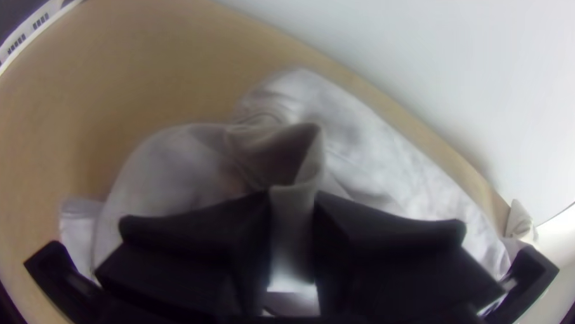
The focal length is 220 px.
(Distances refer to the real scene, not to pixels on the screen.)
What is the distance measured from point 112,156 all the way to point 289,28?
40.6 centimetres

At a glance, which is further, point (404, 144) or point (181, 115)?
point (404, 144)

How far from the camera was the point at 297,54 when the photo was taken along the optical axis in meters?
0.279

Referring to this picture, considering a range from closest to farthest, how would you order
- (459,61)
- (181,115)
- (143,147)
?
(143,147)
(181,115)
(459,61)

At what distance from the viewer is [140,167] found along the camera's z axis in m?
0.153

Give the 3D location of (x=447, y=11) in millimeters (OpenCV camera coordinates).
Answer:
(264, -237, 217)

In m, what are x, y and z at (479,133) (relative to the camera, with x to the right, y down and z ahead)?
(0.422, -0.047, 0.338)

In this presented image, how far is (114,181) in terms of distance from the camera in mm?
144

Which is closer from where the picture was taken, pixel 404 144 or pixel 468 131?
pixel 404 144

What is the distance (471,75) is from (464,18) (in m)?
0.111

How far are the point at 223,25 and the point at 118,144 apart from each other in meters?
0.229

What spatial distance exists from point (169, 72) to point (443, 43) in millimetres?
427

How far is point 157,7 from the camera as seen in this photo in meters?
0.260

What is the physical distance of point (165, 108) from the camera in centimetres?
18.8

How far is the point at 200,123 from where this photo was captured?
19.1 centimetres

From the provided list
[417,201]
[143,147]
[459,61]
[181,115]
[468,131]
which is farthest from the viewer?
[468,131]

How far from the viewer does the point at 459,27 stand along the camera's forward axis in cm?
22.5

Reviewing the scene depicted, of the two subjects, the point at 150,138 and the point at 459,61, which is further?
the point at 459,61

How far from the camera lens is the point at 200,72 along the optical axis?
8.65 inches

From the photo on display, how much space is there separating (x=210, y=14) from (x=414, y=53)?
0.365m

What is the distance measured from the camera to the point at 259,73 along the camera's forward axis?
0.242 meters

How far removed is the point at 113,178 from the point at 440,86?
0.510 meters

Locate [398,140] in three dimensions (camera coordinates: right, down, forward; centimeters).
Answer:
(13.6, -2.4, 24.3)
